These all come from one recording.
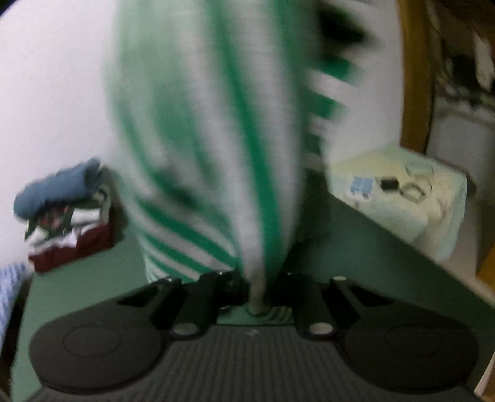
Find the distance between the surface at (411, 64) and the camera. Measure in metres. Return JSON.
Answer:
{"value_m": 0.828}
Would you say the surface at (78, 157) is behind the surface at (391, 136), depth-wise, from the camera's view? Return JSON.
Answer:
{"value": false}
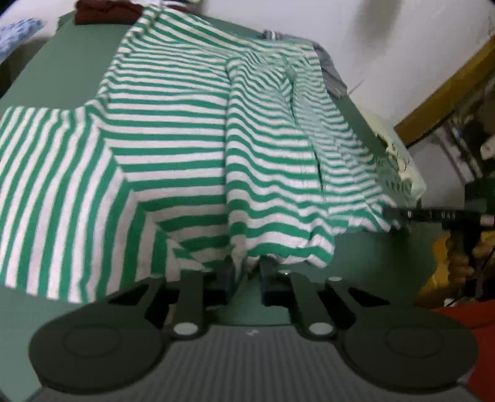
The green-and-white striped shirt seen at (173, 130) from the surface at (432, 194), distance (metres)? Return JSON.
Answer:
{"value_m": 2.642}
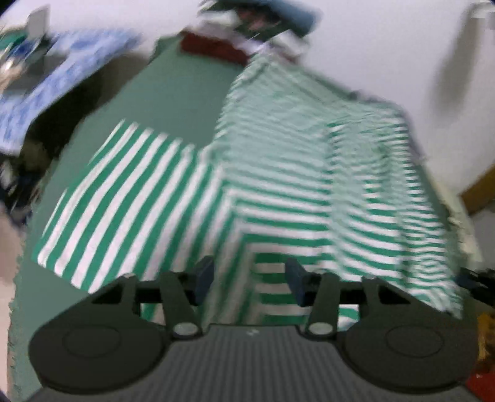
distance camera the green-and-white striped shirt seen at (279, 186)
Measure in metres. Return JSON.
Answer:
{"value_m": 0.264}
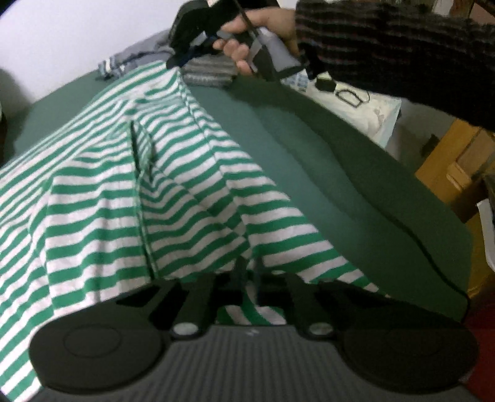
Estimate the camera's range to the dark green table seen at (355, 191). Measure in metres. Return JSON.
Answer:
{"value_m": 0.261}
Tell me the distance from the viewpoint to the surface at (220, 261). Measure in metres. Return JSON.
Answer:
{"value_m": 0.175}
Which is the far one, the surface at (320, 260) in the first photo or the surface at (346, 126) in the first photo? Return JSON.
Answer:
{"value": "surface at (346, 126) in the first photo"}
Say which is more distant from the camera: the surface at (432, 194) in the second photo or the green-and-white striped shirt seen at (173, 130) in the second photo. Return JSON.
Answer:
{"value": "surface at (432, 194) in the second photo"}
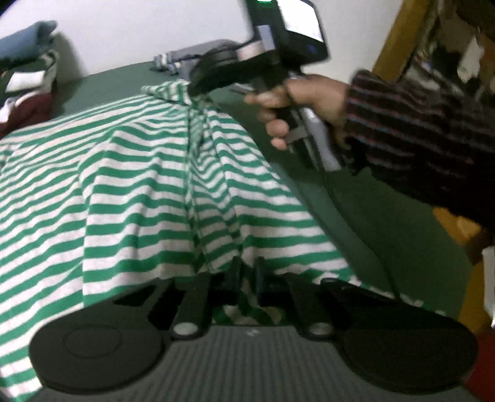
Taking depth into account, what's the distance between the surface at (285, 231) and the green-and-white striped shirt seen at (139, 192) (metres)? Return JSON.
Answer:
{"value_m": 0.138}
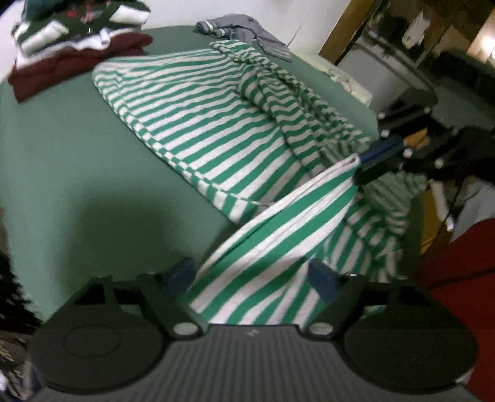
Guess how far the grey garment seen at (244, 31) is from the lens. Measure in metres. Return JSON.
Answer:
{"value_m": 0.501}
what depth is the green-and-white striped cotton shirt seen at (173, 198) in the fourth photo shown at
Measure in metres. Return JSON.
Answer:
{"value_m": 0.199}
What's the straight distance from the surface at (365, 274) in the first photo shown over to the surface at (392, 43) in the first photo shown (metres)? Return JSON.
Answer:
{"value_m": 1.090}
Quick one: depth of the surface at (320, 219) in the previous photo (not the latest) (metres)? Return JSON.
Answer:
{"value_m": 0.257}
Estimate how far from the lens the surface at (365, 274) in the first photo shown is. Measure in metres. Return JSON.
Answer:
{"value_m": 0.333}
